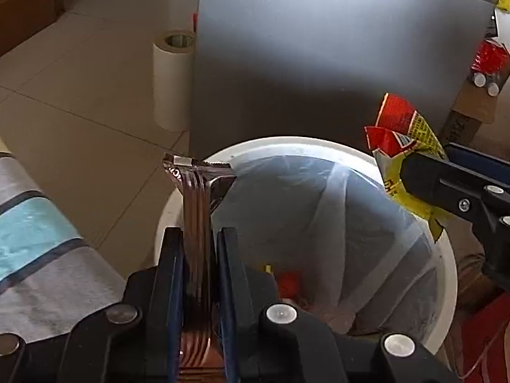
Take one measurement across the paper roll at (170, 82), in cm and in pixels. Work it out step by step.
Real size ≈ 27.0 cm
Opposite edges: (167, 130), (174, 31)
Size in pixels = sqrt((174 - 167)^2 + (130 - 31)^2) = 99 px
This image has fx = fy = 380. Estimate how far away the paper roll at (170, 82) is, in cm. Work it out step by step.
Depth = focal length * real size / size in pixels = 380 * 27.0 / 99 = 103.6 cm
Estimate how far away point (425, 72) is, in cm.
52.8
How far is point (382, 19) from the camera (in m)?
0.512
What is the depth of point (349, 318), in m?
0.376
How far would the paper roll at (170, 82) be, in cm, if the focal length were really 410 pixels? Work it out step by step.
Depth = focal length * real size / size in pixels = 410 * 27.0 / 99 = 111.8 cm
